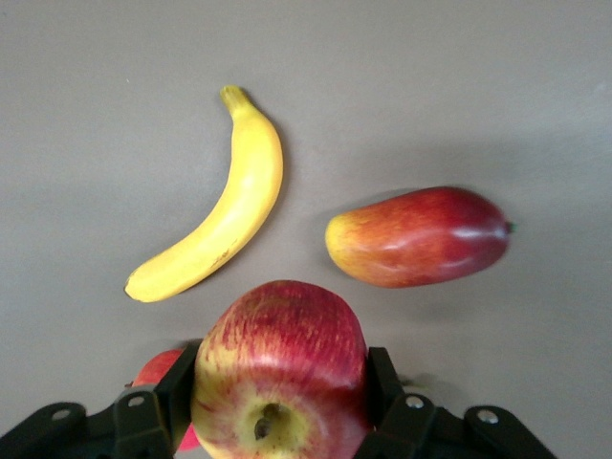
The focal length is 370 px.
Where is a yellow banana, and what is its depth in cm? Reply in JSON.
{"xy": [214, 224], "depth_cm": 26.9}
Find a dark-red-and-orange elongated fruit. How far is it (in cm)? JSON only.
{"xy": [418, 236], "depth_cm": 23.1}
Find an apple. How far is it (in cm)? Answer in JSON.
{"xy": [280, 372], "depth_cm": 12.2}
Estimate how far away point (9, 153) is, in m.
0.328
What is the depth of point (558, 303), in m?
0.278
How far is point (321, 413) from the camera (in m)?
0.122
